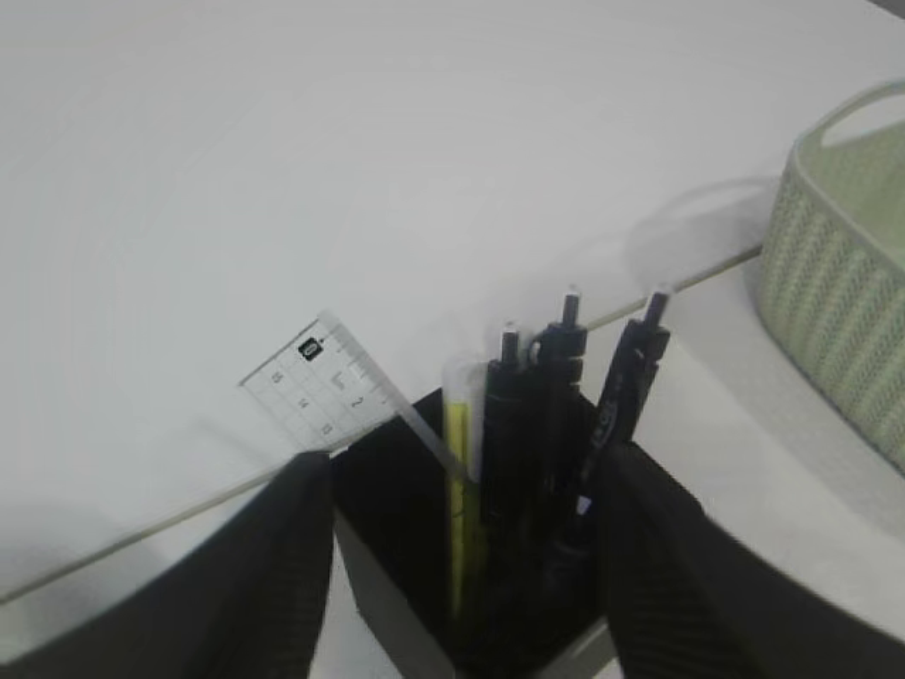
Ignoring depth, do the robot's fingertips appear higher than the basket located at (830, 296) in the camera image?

No.

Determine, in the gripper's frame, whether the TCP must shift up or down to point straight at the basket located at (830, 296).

Down.

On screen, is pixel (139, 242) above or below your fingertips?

Above.

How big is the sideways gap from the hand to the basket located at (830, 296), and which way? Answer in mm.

150 mm to the right.

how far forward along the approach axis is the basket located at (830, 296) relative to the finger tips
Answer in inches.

6.7 in.

